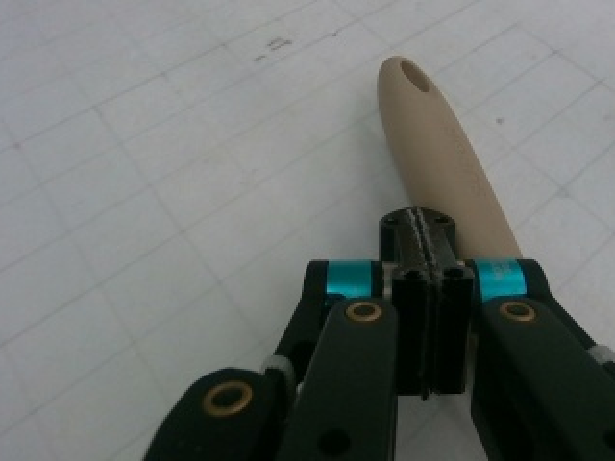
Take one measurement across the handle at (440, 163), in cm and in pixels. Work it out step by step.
Physical size ≈ 1.9 cm
Opposite edges: (402, 182), (473, 148)
Size in pixels = √((473 - 402)² + (182 - 148)²) = 79 px
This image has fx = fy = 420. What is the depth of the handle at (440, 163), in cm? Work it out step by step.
Distance from the camera = focal length · physical size / size in pixels = 420 · 1.9 / 79 = 10.1 cm
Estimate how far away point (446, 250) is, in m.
0.077
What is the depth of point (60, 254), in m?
0.110
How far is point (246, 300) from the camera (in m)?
0.106
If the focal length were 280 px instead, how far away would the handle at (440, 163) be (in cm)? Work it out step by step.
Distance from the camera = focal length · physical size / size in pixels = 280 · 1.9 / 79 = 6.7 cm
